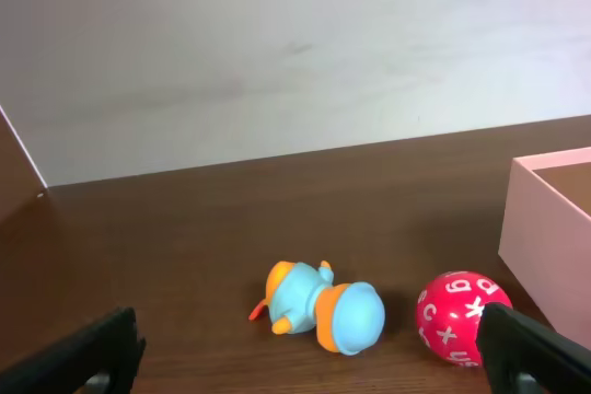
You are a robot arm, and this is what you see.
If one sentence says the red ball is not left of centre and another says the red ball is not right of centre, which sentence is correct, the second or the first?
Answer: The first
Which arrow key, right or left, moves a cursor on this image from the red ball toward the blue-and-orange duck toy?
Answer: Left
